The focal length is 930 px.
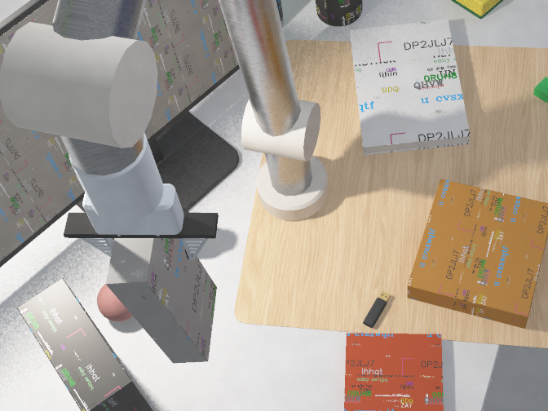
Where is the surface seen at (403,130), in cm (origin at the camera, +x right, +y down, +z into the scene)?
(18.6, -10.9, 133.2)

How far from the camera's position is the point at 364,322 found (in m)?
1.20

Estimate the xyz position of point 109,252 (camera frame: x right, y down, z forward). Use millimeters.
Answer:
(-150, 43, 847)

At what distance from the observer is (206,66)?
4.252 feet

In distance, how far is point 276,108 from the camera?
3.596ft

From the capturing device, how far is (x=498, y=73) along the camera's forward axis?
1.39 metres

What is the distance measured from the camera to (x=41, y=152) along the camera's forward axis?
1155 mm

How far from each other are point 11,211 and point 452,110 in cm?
63.0

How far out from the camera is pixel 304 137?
1.15 meters

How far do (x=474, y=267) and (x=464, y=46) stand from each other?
402mm

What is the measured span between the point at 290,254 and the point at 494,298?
283 millimetres

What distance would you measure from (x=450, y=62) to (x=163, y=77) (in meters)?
0.44

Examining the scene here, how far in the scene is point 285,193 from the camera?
4.182ft

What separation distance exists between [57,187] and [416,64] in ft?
1.84

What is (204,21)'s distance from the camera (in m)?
1.23

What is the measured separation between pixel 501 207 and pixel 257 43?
1.444 feet

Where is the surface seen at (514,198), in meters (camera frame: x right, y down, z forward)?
(0.322, -0.009, 1.232)

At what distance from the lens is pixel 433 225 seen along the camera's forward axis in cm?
122.6
